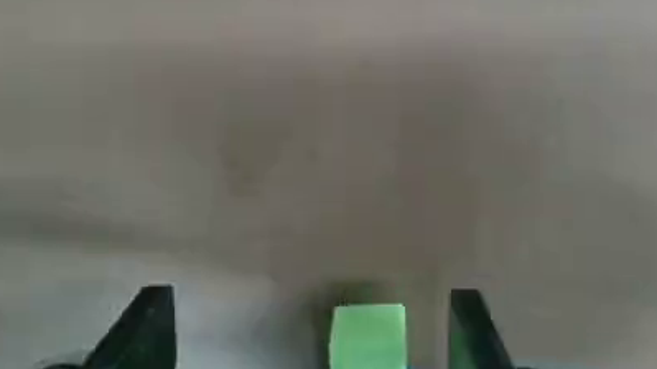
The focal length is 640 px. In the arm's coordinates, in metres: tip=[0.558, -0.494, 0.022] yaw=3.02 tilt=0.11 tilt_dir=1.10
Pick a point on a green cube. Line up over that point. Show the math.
Green cube: at (366, 354)
Where the gripper would land: (322, 272)
Gap right in the picture: about 0.013 m
Gap up in the picture: about -0.009 m
Picture right, in the arm's axes = (cos(yaw), sin(yaw)) = (cos(3.02), sin(3.02)) = (-0.993, 0.121)
Picture up, in the arm's axes = (-sin(yaw), cos(yaw)) = (-0.121, -0.993)
Move = gap right * picture right + gap up * picture up = 0.013 * (-0.993, 0.121) + (-0.009) * (-0.121, -0.993) = (-0.012, 0.011) m
Goal = tip + move = (0.558, -0.494) + (-0.012, 0.011) = (0.546, -0.483) m
Length of the move = sqrt((-0.012)^2 + 0.011^2) = 0.016 m
Lined up to begin with (within 0.02 m)? 0.016 < 0.02, so yes
